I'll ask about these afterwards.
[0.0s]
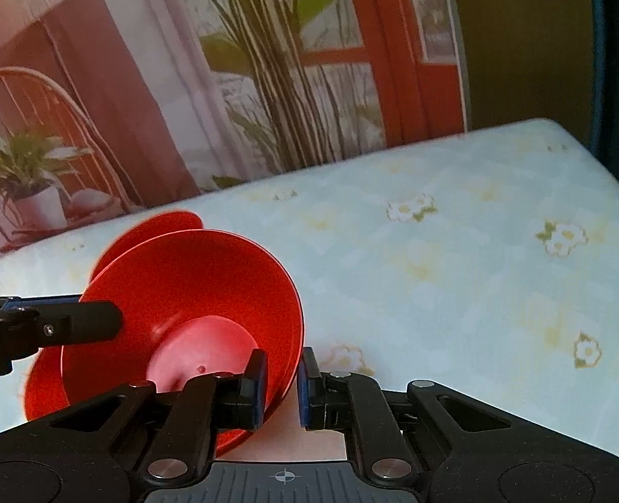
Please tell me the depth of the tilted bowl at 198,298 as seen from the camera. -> 0.189 m.
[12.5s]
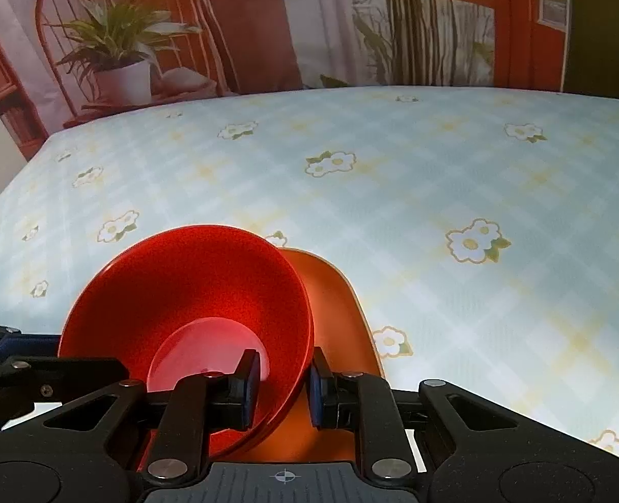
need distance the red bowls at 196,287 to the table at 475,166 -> 0.258 m.
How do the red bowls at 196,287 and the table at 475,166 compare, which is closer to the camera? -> The red bowls.
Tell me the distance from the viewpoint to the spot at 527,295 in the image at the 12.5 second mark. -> 0.216 m.
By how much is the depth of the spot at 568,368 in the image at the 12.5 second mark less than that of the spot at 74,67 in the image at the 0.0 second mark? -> 0.242 m.
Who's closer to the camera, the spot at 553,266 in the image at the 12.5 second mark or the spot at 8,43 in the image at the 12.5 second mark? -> The spot at 553,266 in the image at the 12.5 second mark.
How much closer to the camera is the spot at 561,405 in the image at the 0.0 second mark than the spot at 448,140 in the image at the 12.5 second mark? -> 0.169 m.
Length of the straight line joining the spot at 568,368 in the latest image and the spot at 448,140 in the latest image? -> 0.239 m.
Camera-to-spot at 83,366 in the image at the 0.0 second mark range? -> 0.144 m.
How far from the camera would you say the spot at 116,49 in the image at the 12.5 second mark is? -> 0.558 m.
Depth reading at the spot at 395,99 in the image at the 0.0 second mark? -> 0.437 m.
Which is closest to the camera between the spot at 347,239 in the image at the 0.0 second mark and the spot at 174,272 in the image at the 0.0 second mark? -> The spot at 174,272 in the image at the 0.0 second mark.
